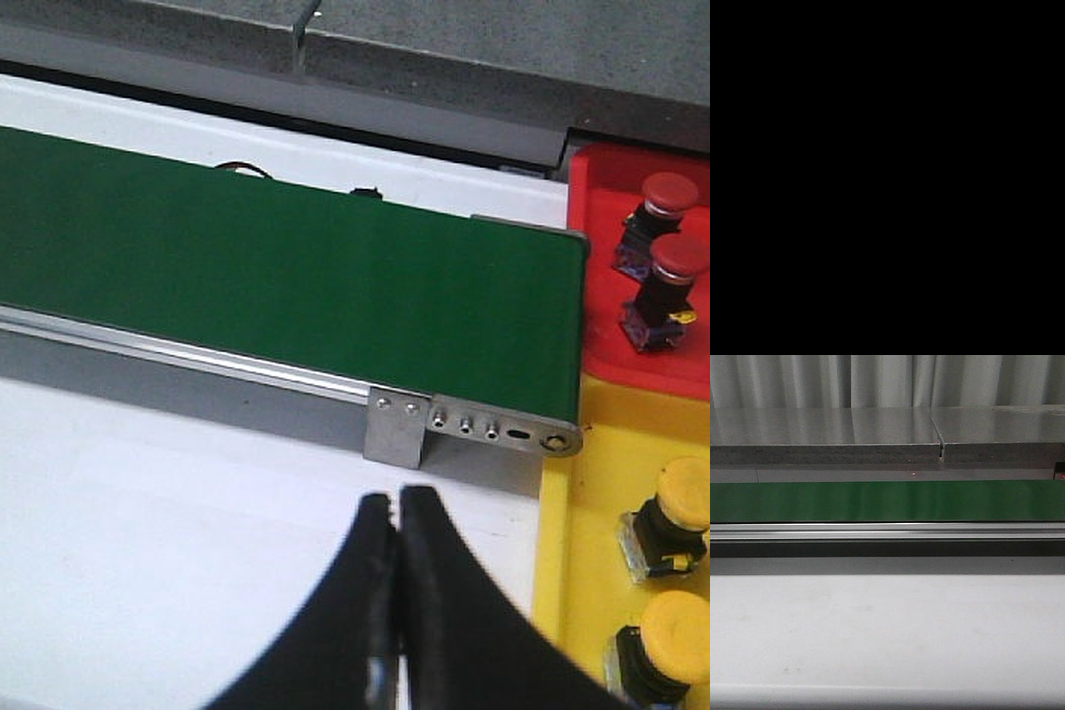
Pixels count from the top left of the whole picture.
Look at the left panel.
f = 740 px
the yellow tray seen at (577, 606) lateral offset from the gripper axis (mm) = 93 right
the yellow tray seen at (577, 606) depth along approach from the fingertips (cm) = 22
